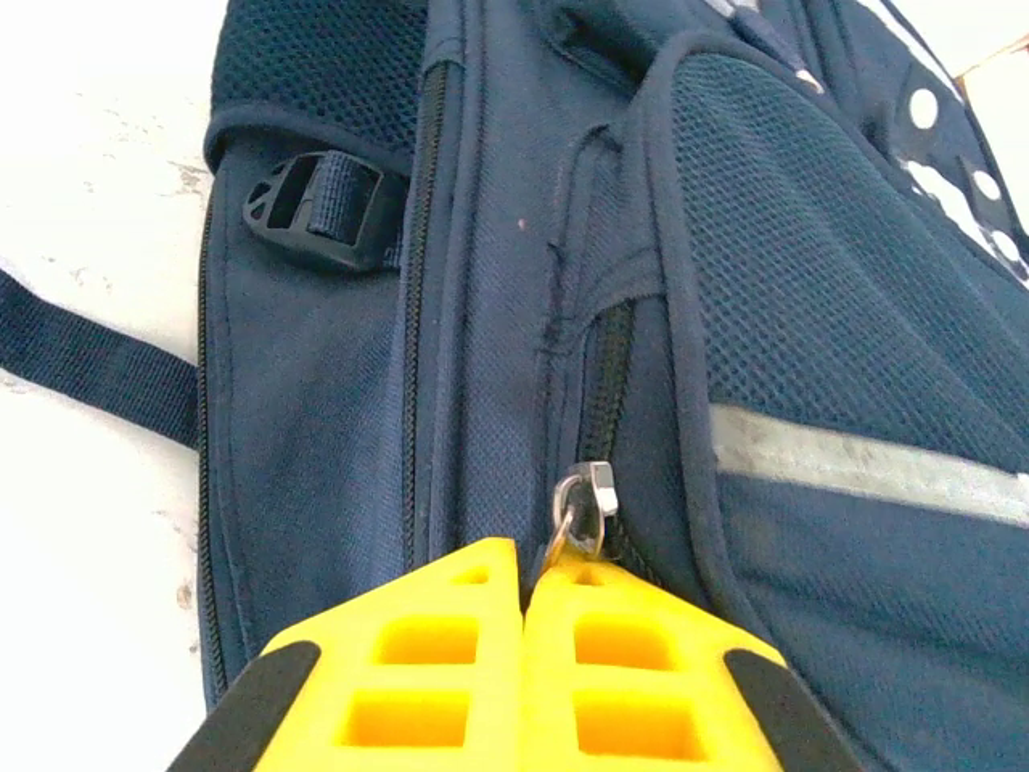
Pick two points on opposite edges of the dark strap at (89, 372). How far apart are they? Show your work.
Actual span ≈ 2.3 cm
Endpoints: (76, 400), (110, 330)
Span in the image = √((110 − 76)² + (400 − 330)²) = 78 px
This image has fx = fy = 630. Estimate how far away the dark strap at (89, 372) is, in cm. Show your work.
Depth = focal length × actual span ÷ span in the image = 630 × 2.3 ÷ 78 = 18.6 cm
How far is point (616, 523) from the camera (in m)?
0.080
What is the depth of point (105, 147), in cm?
20.3
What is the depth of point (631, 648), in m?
0.073
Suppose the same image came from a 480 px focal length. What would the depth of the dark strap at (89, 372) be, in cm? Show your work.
Depth = focal length × actual span ÷ span in the image = 480 × 2.3 ÷ 78 = 14.2 cm
